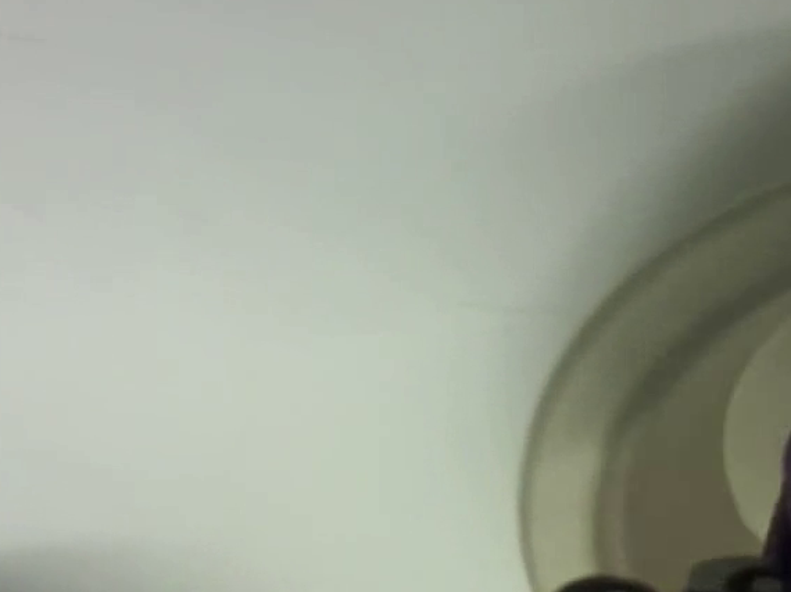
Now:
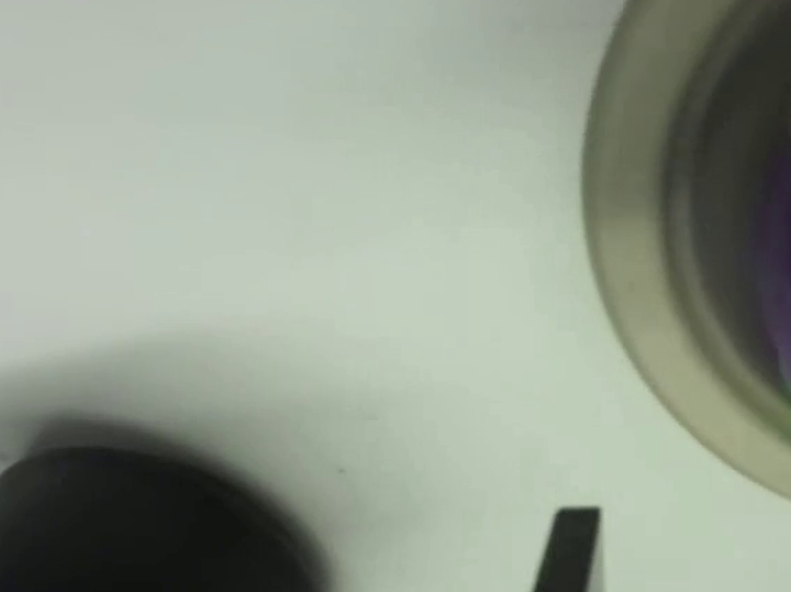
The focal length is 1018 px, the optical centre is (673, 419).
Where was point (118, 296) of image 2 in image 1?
[31, 503]
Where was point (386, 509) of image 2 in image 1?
out of view
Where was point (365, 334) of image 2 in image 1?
[287, 558]
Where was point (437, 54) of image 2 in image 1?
[384, 319]
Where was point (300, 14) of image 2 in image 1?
[249, 273]
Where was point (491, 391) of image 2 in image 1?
out of view
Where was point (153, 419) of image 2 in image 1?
out of view
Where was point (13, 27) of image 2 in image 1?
out of view
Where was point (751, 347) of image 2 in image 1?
out of view
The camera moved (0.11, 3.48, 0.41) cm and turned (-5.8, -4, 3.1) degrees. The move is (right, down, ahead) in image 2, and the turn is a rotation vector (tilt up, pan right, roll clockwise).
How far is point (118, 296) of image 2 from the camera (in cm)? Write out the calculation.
In image 1: (31, 503)
Lens distortion: small
Without the rotation = (31, 503) rotated by (5.8, 4, -3.1) degrees = (131, 430)
Disparity in y = 430 - 296 = 134 px
Pixels from centre = 430 - 419 = 11 px
Depth = (focal length · move down - pixels from centre · move ahead) / disparity = (1018 · 3.48 - 11 · 0.41) / 134 = (3542.64 - 4.51) / 134 = 3538.13 / 134 = 26.4 cm
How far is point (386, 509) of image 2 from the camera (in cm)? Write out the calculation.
In image 1: out of view, so can't triangulate
Depth by eye ≈ 30.5 cm
